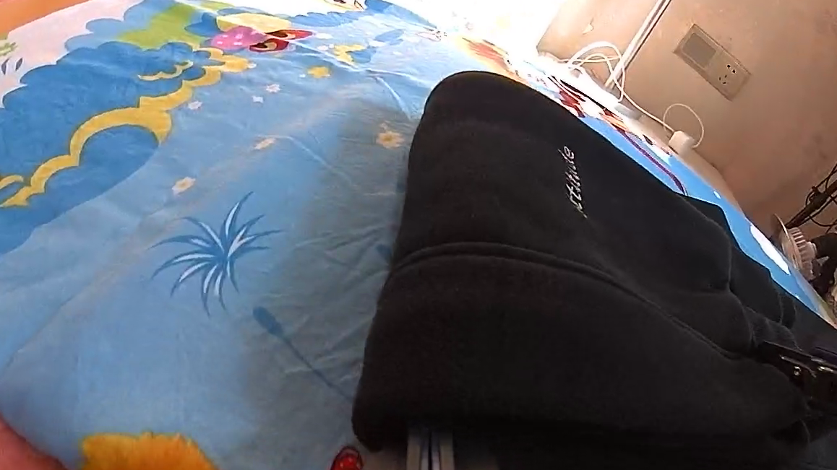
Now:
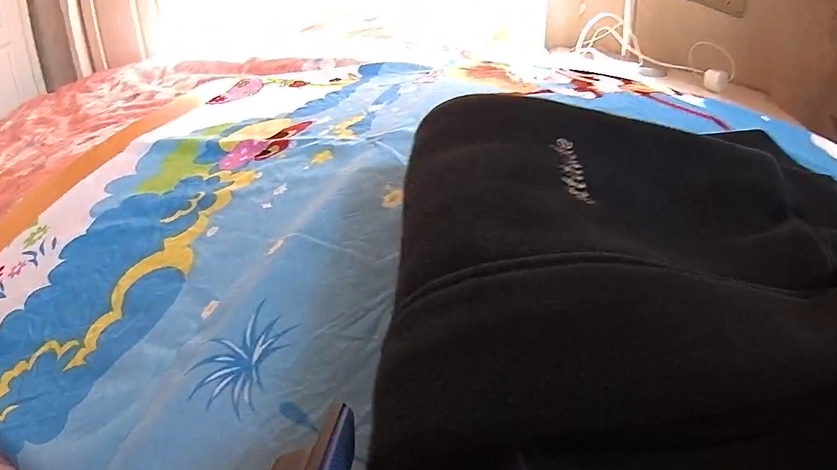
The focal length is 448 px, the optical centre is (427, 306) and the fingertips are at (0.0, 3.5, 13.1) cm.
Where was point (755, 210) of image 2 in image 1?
[704, 273]
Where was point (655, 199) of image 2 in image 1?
[636, 235]
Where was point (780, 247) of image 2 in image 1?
[716, 309]
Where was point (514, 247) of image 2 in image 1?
[517, 237]
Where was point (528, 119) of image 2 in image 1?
[541, 119]
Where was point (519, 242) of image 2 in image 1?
[522, 233]
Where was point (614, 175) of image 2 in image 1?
[605, 199]
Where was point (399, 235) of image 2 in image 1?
[397, 179]
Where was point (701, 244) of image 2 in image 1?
[663, 287]
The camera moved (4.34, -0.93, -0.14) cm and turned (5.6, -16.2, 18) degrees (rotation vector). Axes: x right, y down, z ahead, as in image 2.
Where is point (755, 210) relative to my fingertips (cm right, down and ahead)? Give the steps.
Match in image 1: (704, 273)
Lens distortion: too large to triangulate
Depth ≈ 18.1 cm
Right of the camera ≈ 16.9 cm
Down from the camera ≈ -4.9 cm
Offset = (right, down, depth) - fingertips = (16.9, -4.9, 18.1) - (0.0, 3.5, 13.1) = (16.9, -8.4, 5.0) cm
Would the fingertips close on that exact spot? no
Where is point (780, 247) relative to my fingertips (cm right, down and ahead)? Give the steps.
Match in image 1: (716, 309)
Lens distortion: too large to triangulate
Depth ≈ 15.7 cm
Right of the camera ≈ 16.2 cm
Down from the camera ≈ -2.7 cm
Offset = (right, down, depth) - fingertips = (16.2, -2.7, 15.7) - (0.0, 3.5, 13.1) = (16.2, -6.2, 2.6) cm
Would the fingertips close on that exact spot? no
